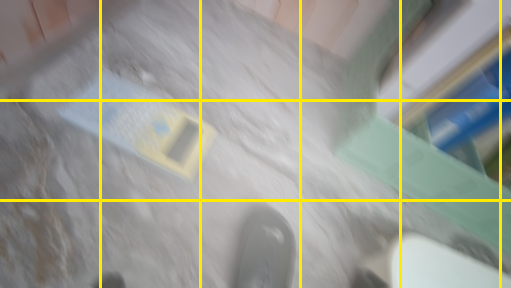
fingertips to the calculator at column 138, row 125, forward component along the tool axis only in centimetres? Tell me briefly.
19.8cm ahead.

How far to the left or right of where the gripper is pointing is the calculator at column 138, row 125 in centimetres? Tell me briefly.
Close to 11.6cm to the left.

